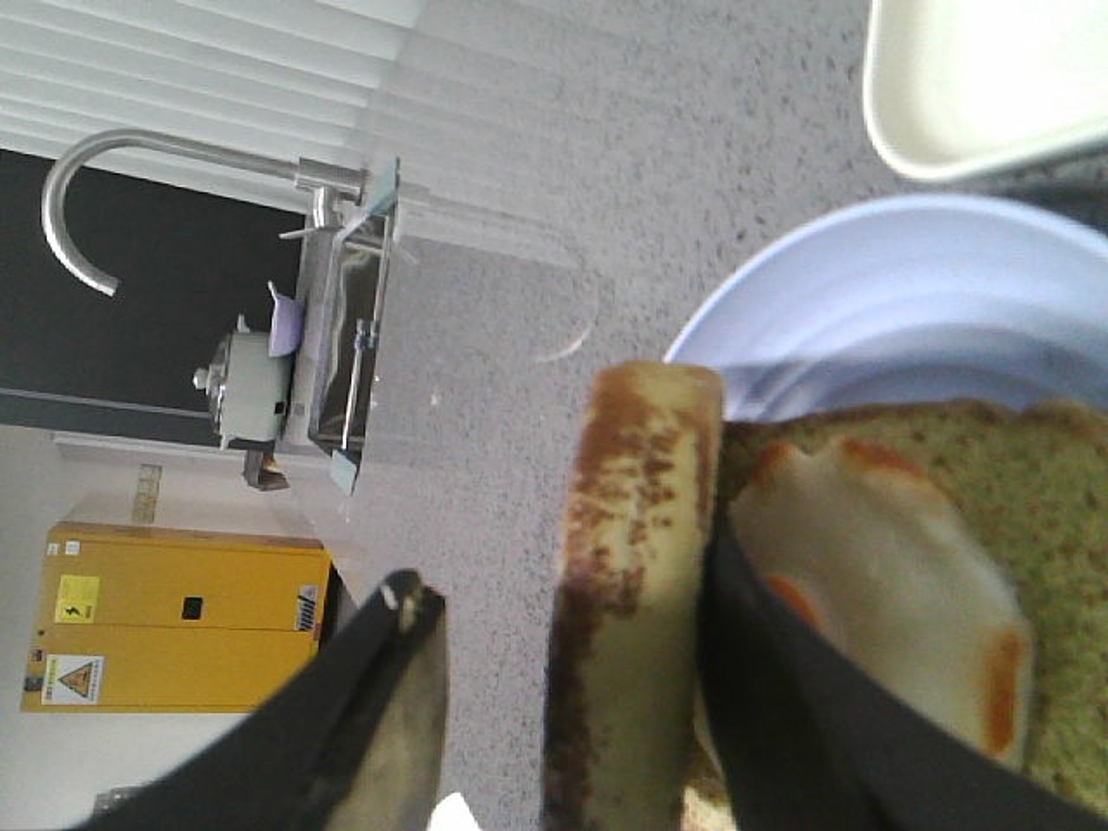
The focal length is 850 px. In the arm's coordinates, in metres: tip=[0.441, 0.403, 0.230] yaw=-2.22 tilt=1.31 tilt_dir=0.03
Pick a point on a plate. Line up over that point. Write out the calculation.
Plate: at (928, 295)
Going straight down, the gripper lands at: (987, 663)
Gap right in the picture ≈ -0.007 m
Gap up in the picture ≈ 0.082 m
Picture right, in the arm's axes = (cos(yaw), sin(yaw)) = (cos(-2.22), sin(-2.22)) = (-0.605, -0.797)
Picture up, in the arm's axes = (-sin(yaw), cos(yaw)) = (0.797, -0.605)
Move = gap right × picture right + gap up × picture up = -0.007 × (-0.605, -0.797) + 0.082 × (0.797, -0.605) = (0.070, -0.044) m
Target = tip + move = (0.441, 0.403) + (0.070, -0.044) = (0.511, 0.359) m
Distance to move = √(0.070² + (-0.044)²) = 0.083 m
Already lined up (within 0.02 m)? 0.083 ≥ 0.02, so no
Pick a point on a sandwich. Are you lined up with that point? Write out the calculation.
Sandwich: at (994, 492)
Going straight down, the gripper lands at: (987, 663)
Gap right in the picture ≈ 0.006 m
Gap up in the picture ≈ 0.028 m
Picture right, in the arm's axes = (cos(yaw), sin(yaw)) = (cos(-2.22), sin(-2.22)) = (-0.605, -0.797)
Picture up, in the arm's axes = (-sin(yaw), cos(yaw)) = (0.797, -0.605)
Move = gap right × picture right + gap up × picture up = 0.006 × (-0.605, -0.797) + 0.028 × (0.797, -0.605) = (0.019, -0.022) m
Target = tip + move = (0.441, 0.403) + (0.019, -0.022) = (0.460, 0.381) m
Distance to move = √(0.019² + (-0.022)²) = 0.029 m
Lined up (within 0.02 m)? 0.029 ≥ 0.02, so no
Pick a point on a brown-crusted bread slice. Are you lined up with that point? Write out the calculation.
Brown-crusted bread slice: at (1025, 475)
Going straight down, the gripper lands at: (987, 663)
Gap right in the picture ≈ 0.013 m
Gap up in the picture ≈ 0.029 m
Picture right, in the arm's axes = (cos(yaw), sin(yaw)) = (cos(-2.22), sin(-2.22)) = (-0.605, -0.797)
Picture up, in the arm's axes = (-sin(yaw), cos(yaw)) = (0.797, -0.605)
Move = gap right × picture right + gap up × picture up = 0.013 × (-0.605, -0.797) + 0.029 × (0.797, -0.605) = (0.015, -0.028) m
Target = tip + move = (0.441, 0.403) + (0.015, -0.028) = (0.456, 0.375) m
Distance to move = √(0.015² + (-0.028)²) = 0.032 m
Lined up (within 0.02 m)? 0.032 ≥ 0.02, so no
